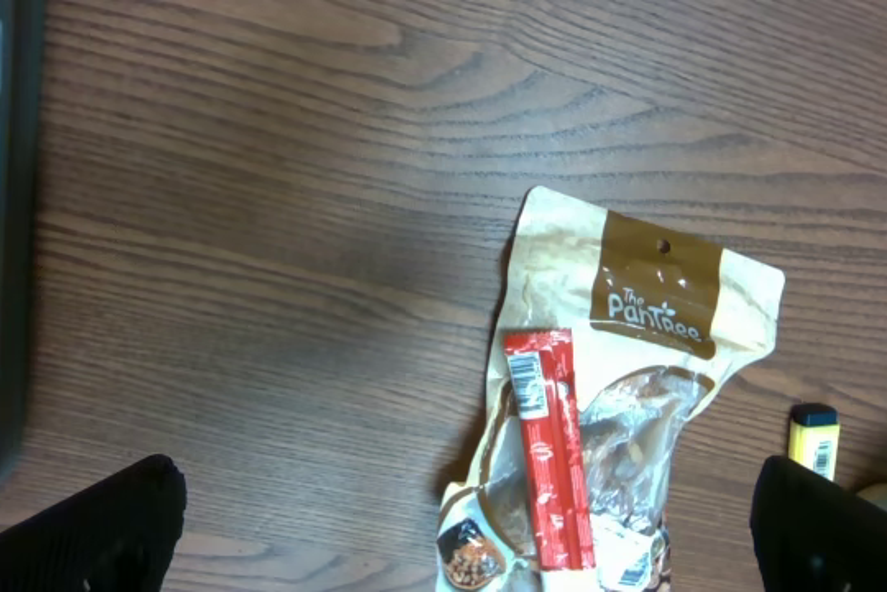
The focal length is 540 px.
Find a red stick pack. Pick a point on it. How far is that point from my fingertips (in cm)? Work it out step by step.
Where the fingertips would meet: pixel (455, 487), depth ≈ 9.5 cm
Red stick pack: pixel (541, 354), depth ≈ 26.1 cm
Ahead = object depth − fingertip depth = 26.1 − 9.5 = 16.6 cm
Right of the fingertips ≈ 4.0 cm
Down from the fingertips ≈ -0.6 cm
Distance = √(ahead² + right² + down²) = √(16.6² + 4.0² + (-0.6)²) = 17.1 cm
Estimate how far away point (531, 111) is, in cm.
26.2
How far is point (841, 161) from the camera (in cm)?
28.6
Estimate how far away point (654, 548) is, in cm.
29.1
